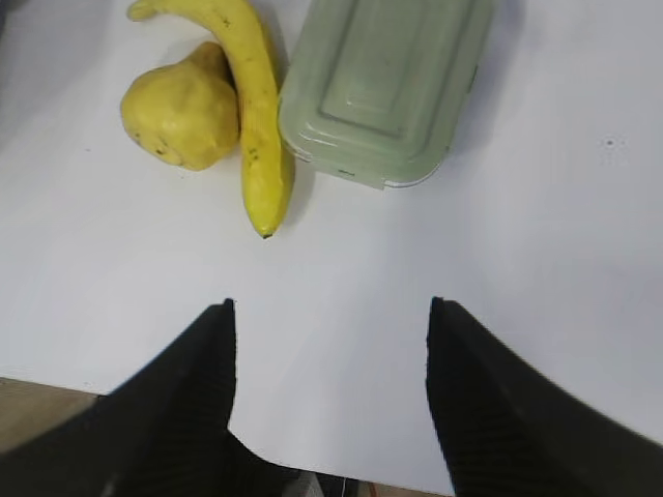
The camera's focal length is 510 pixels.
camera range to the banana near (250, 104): 32.1 cm.
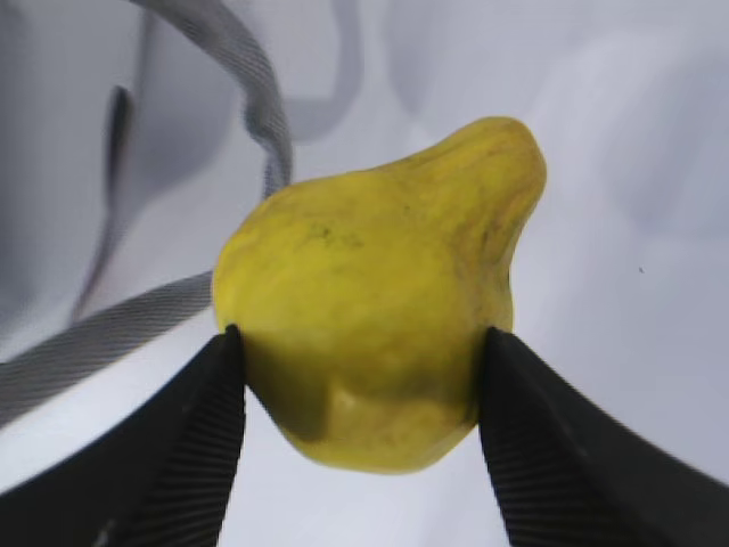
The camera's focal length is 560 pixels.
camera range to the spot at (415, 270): 10.9 cm.
